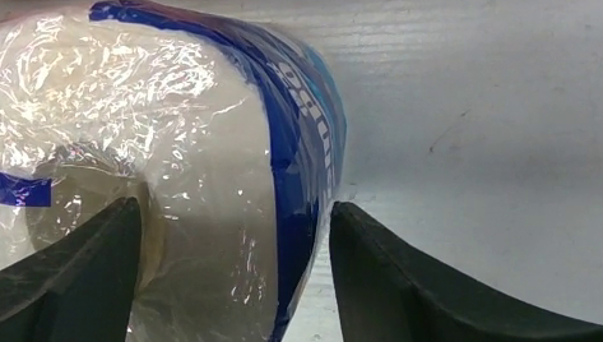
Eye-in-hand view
Operator: How far is the upright blue-and-white roll located at <92, 119> from where the picture was taken, in millimeters? Digits only.
Robot: 125
Operator: Distance of the surface at <538, 128> from the lens, in millimeters? Digits only.
Robot: 214
Operator: Let me know the depth of the surface at <295, 216>. (in millimeters) Digits only.
Robot: 126
Operator: Let me know the depth of the surface at <91, 114>. (in millimeters) Digits only.
Robot: 125
Operator: Depth to the surface at <423, 74>, please. (in millimeters) Digits only.
Robot: 218
Operator: Would you say the surface at <477, 253> lies more than 400 millimetres from where the camera is?
Robot: no
Operator: The surface at <423, 193> and the surface at <5, 249>: which one is nearer to the camera?
Robot: surface at <5, 249>
Operator: How much distance lies between the surface at <295, 216> and the upright blue-and-white roll located at <92, 119>, point to point, in millimeters? Digits only.
Robot: 52
